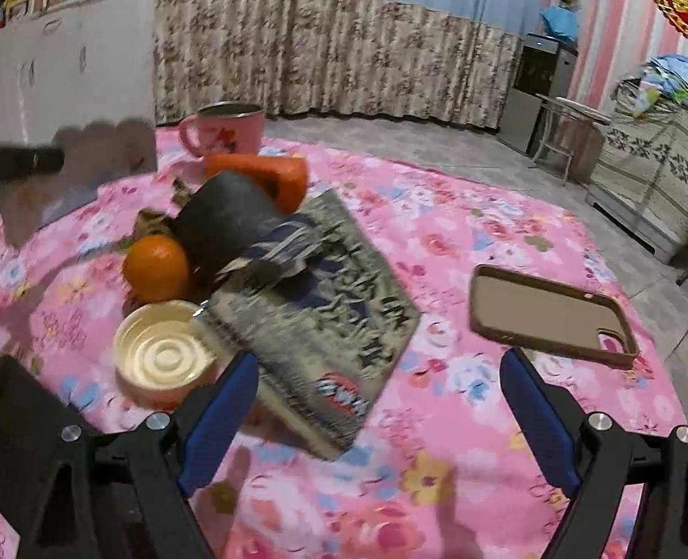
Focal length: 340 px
What's the camera depth reading for the surface at (377, 103)? A rough figure will do.

2.3 metres.

What distance is the surface at (543, 88) from the camera at? A rough figure will do.

2.0 metres.

Can you tell how far the surface at (560, 226) is from the camera? A rough figure will do.

0.3 metres.

I want to know how far the surface at (327, 99) is from the camera. A rough figure will do.

2.2 metres.

